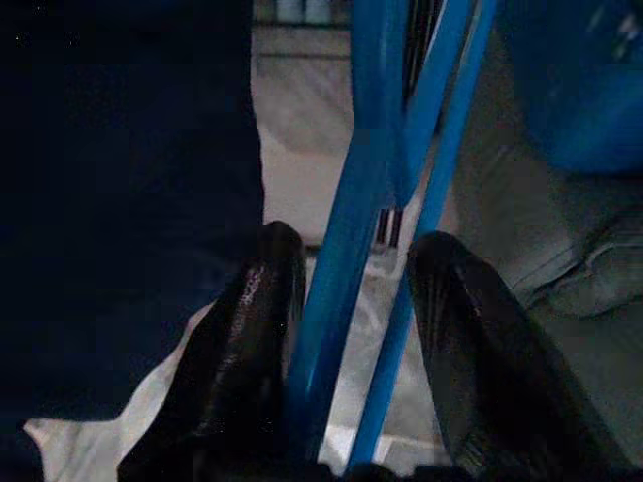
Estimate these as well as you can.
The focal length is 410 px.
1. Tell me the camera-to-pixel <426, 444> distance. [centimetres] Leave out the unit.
70.1
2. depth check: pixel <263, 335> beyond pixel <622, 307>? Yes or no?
no
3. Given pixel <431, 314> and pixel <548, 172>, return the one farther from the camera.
pixel <548, 172>
